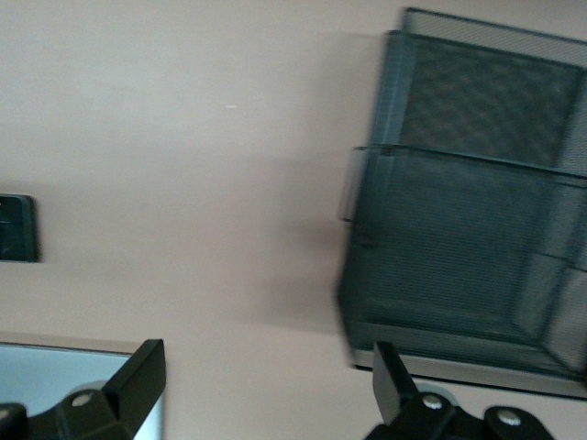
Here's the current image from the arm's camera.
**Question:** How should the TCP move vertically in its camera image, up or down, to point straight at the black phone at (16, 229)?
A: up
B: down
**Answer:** A

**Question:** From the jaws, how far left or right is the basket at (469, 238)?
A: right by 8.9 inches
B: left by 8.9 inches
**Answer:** A

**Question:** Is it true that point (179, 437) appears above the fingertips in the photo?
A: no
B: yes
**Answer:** A

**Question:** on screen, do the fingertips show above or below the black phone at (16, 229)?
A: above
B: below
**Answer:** B

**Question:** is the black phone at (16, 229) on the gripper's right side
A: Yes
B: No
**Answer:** B

